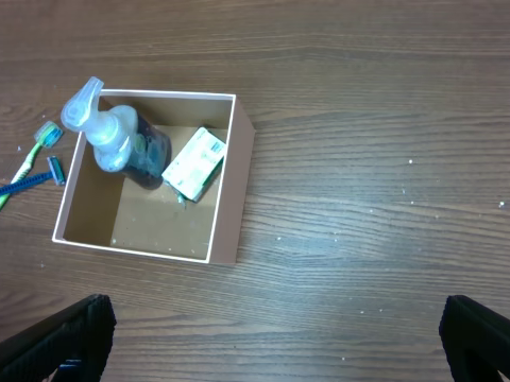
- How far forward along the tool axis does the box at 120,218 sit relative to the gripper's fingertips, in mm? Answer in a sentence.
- The along-axis distance from the fingertips to the box at 120,218 works out to 350 millimeters.
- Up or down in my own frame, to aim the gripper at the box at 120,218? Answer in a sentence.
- For pointing at the box at 120,218, the required vertical shift in the tool frame is down.
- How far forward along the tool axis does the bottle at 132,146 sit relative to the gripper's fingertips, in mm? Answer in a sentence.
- The along-axis distance from the fingertips to the bottle at 132,146 works out to 310 millimeters.
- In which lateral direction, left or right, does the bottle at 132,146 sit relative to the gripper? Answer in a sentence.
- Horizontally, the bottle at 132,146 is offset from the gripper to the left.
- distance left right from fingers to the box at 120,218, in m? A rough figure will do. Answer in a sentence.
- In the left-right direction, the box at 120,218 is displaced from the claw by 0.22 meters to the left.
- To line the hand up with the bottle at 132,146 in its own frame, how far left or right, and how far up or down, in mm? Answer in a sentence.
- The sideways and vertical offset from the gripper's axis to the bottle at 132,146 is 164 millimeters to the left and 49 millimeters down.
